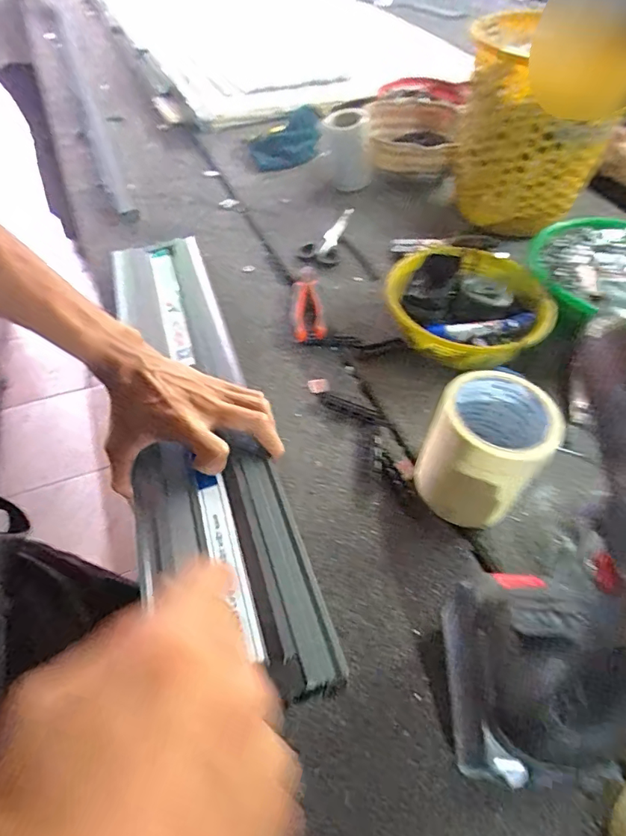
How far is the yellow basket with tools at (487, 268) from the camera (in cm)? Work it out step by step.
Opposite edges: (387, 308), (557, 308)
True size: about 21.3 cm
Size in the image = 557 - 387 = 170 px
Focal length: about 480 px
Depth = focal length * true size / size in the image = 480 * 21.3 / 170 = 60.1 cm
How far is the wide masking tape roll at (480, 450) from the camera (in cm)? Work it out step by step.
Opposite edges: (525, 378), (440, 519)
True size: about 15.1 cm
Size in the image = sqrt((525 - 440)^2 + (519 - 378)^2) = 165 px
Depth = focal length * true size / size in the image = 480 * 15.1 / 165 = 43.9 cm
